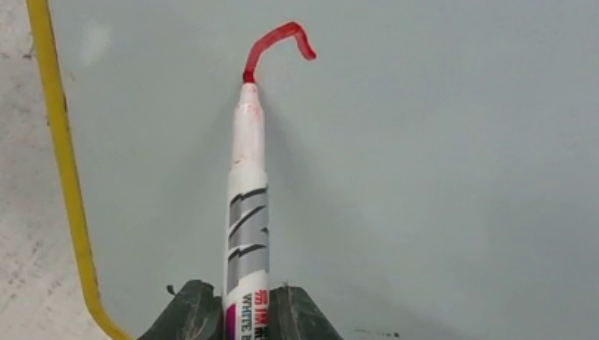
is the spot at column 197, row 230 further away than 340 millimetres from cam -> no
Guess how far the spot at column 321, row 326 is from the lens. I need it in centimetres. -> 10.9 centimetres
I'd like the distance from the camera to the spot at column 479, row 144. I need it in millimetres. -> 171 millimetres
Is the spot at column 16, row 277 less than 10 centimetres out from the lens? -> no
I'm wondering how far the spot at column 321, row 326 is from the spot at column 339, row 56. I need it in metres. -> 0.079 metres
